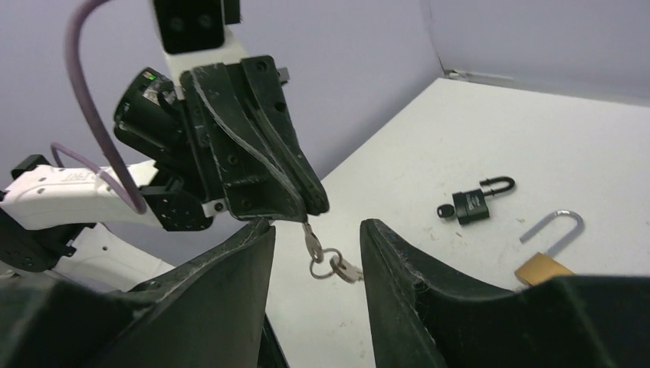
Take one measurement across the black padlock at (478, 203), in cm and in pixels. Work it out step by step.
Physical size ≈ 5.1 cm
Edges: (472, 190), (485, 218)
Size in the image = √((485 − 472)² + (218 − 190)²) = 31 px
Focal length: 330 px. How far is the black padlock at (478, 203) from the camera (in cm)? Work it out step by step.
Distance from the camera = focal length × physical size / size in the image = 330 × 5.1 / 31 = 54.3 cm
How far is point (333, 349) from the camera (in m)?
0.517
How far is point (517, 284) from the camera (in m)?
0.442
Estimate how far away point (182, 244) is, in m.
0.807
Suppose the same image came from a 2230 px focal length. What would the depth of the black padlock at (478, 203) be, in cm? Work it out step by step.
Distance from the camera = focal length × physical size / size in the image = 2230 × 5.1 / 31 = 366.9 cm
